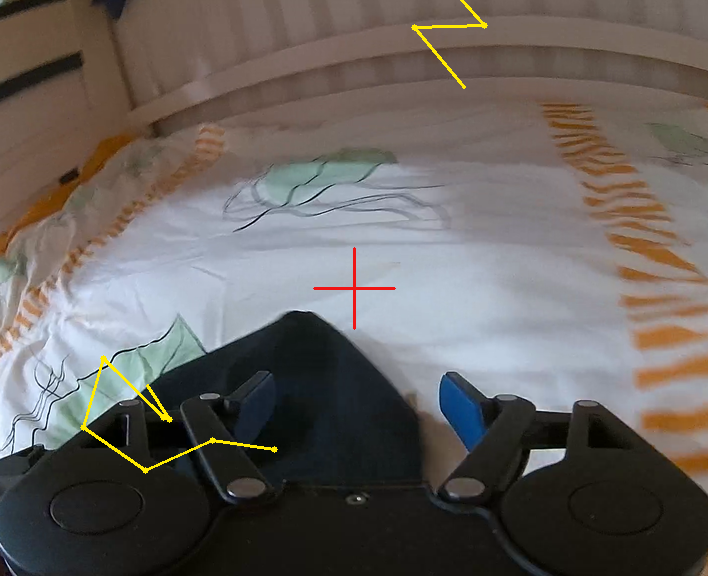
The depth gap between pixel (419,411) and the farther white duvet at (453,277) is 68 mm.
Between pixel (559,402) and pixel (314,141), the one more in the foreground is pixel (559,402).
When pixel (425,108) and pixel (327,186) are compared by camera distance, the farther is pixel (425,108).
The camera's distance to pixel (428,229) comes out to 335 mm.
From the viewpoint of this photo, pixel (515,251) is 271 mm away.
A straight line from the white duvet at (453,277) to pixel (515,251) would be 56 mm long.
